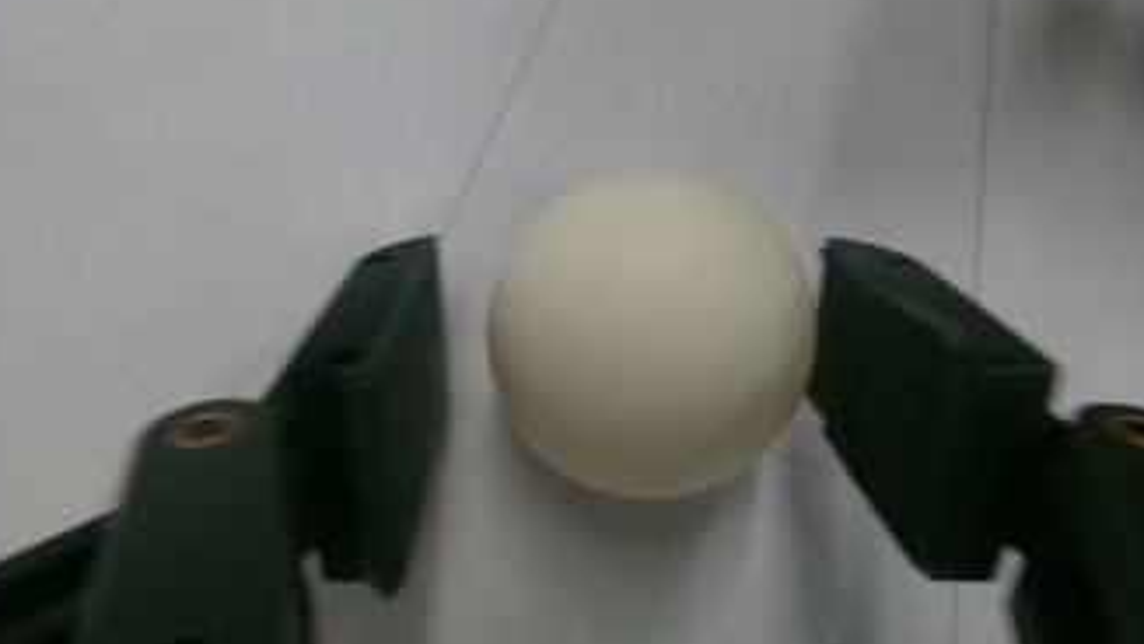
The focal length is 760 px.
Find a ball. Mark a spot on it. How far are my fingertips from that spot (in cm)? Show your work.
Where the fingertips would meet: pixel (613, 331), depth ≈ 10.8 cm
Ball: pixel (652, 330), depth ≈ 7.9 cm
Ahead = object depth − fingertip depth = 7.9 − 10.8 = -2.9 cm
Right of the fingertips ≈ 0.3 cm
Down from the fingertips ≈ 0.1 cm
Straight-line distance = √(ahead² + right² + down²) = √((-2.9)² + 0.3² + 0.1²) = 2.9 cm
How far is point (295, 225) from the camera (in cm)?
11.3
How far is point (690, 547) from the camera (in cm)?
10.7
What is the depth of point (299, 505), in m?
0.067
